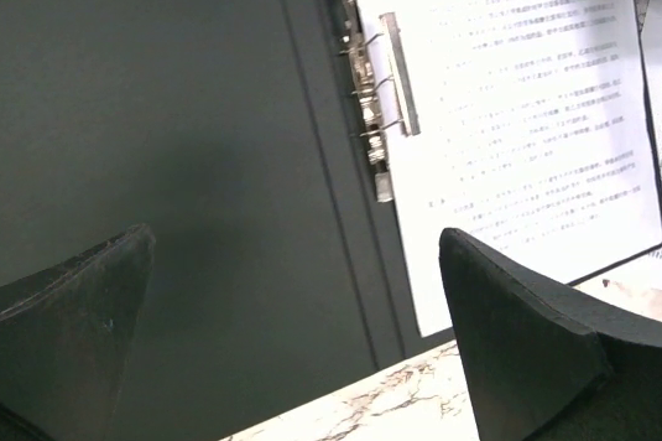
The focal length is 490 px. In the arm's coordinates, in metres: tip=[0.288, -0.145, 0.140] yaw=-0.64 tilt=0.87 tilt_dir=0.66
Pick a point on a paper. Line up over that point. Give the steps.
Paper: pixel (531, 157)
Where the gripper would land: (235, 201)
Error right in the picture ≈ 0.198 m
Error up in the picture ≈ 0.023 m
Picture right, in the arm's axes = (cos(yaw), sin(yaw)) = (cos(-0.64), sin(-0.64)) = (0.802, -0.597)
Picture up, in the arm's axes = (-sin(yaw), cos(yaw)) = (0.597, 0.802)
Move = error right * picture right + error up * picture up = 0.198 * (0.802, -0.597) + 0.023 * (0.597, 0.802) = (0.173, -0.100) m
Target = tip + move = (0.288, -0.145) + (0.173, -0.100) = (0.461, -0.245) m
Distance to move = sqrt(0.173^2 + (-0.100)^2) = 0.200 m
Lined up before moving (within 0.02 m)? 0.200 >= 0.02, so no
